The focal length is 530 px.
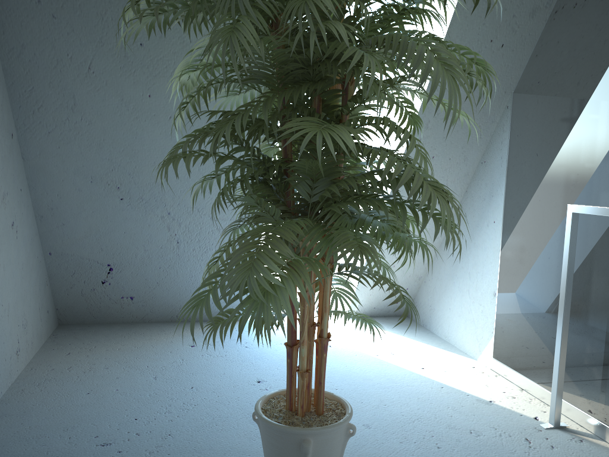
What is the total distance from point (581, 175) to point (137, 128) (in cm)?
186

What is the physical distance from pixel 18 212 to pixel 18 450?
3.38ft

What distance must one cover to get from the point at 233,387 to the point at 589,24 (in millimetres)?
2071

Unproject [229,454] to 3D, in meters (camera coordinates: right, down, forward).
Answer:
(-0.25, 0.75, 1.74)

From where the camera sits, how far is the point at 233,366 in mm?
2548

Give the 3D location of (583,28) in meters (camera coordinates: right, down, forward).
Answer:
(1.10, -0.79, 2.08)

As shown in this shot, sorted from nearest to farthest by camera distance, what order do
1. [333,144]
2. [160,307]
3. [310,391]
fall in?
[333,144] < [310,391] < [160,307]

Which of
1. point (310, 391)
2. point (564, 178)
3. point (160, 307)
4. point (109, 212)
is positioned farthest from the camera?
point (160, 307)

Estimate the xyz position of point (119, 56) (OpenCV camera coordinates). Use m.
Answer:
(-0.74, -0.68, 2.10)

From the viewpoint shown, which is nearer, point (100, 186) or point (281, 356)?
point (100, 186)

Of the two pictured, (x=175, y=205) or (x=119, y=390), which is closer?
(x=119, y=390)

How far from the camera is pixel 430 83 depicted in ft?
7.93

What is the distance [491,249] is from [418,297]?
0.89m

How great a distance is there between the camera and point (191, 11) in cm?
130

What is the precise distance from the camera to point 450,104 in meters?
1.01

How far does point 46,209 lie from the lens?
8.35 feet

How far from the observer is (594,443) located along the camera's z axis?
193cm

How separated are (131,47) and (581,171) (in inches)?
72.6

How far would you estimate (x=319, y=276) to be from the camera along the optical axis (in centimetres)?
114

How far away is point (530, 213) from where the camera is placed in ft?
7.81

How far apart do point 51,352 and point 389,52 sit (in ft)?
7.37

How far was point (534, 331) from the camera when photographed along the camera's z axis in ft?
7.67

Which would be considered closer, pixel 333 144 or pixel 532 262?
pixel 333 144
